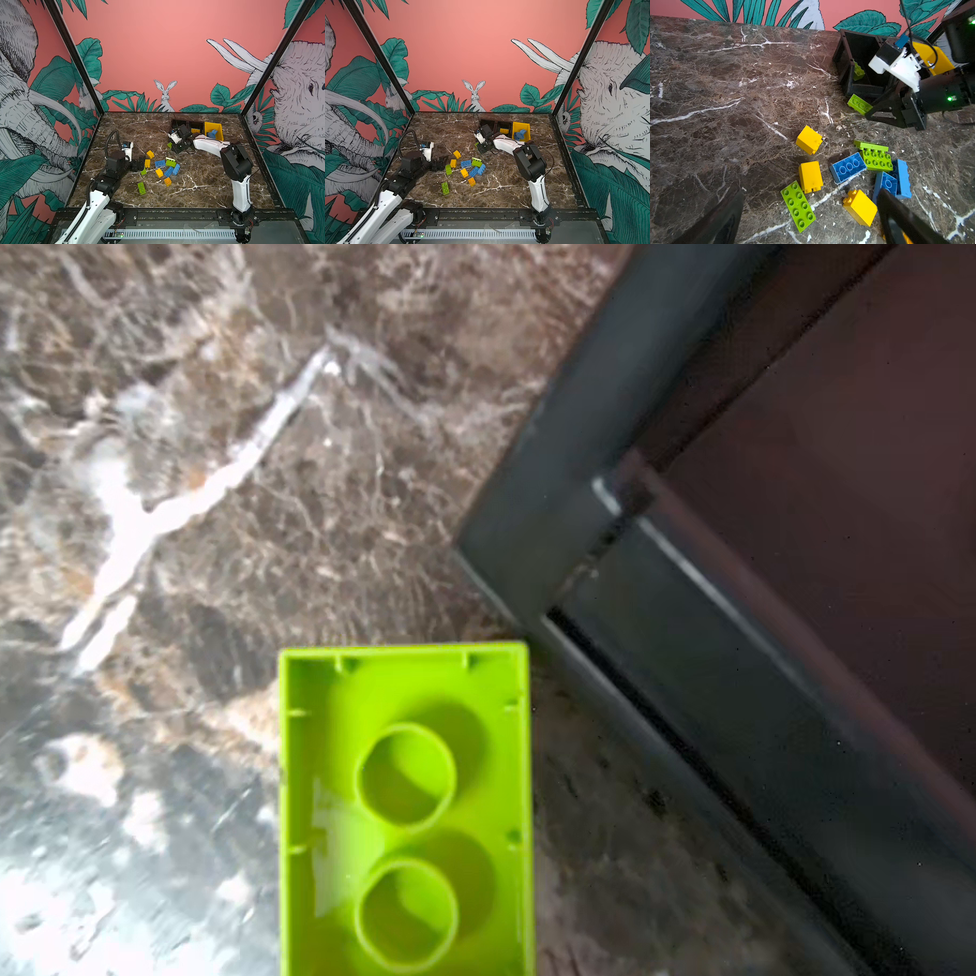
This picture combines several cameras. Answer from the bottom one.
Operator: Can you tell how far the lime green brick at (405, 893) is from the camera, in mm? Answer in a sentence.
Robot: From the lens, the lime green brick at (405, 893) is about 90 mm away.
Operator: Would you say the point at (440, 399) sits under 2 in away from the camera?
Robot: no
